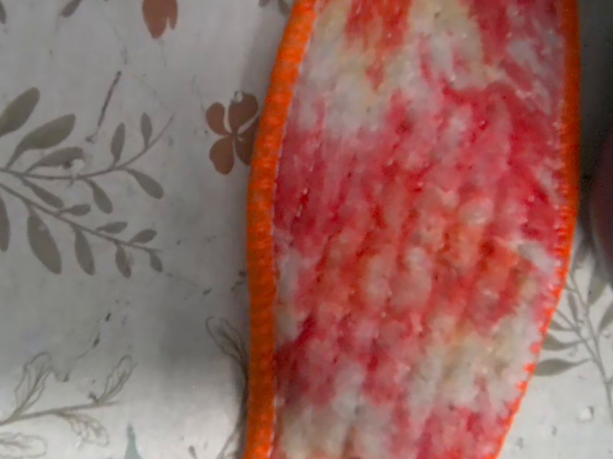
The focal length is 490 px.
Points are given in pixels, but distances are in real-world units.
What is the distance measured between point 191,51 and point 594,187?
0.316 feet

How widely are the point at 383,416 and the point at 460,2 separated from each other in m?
0.088

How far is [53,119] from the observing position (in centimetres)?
10.2

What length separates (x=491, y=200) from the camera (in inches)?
4.67

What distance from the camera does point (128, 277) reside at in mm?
110

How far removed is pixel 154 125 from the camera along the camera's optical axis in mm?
107

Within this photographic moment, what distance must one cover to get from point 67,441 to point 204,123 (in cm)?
7.8

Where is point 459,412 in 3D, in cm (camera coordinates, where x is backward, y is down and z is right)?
(-12.1, 3.9, 3.3)

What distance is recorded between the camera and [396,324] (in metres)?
0.118

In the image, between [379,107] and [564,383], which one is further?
[564,383]

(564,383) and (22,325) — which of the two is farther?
(564,383)

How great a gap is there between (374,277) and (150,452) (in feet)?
0.218

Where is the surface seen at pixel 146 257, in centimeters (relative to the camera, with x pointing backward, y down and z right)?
(-11.1, 0.6, -3.8)

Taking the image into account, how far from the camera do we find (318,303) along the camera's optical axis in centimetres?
11.3

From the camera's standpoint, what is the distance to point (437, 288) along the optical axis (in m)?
0.119

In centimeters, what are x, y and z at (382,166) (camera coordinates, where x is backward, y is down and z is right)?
(-11.3, -1.3, 1.6)

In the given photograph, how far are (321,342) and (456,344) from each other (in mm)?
31

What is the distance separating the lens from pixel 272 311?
11.1 centimetres

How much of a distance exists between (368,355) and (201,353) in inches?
1.53

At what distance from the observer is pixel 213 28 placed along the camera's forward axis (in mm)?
108
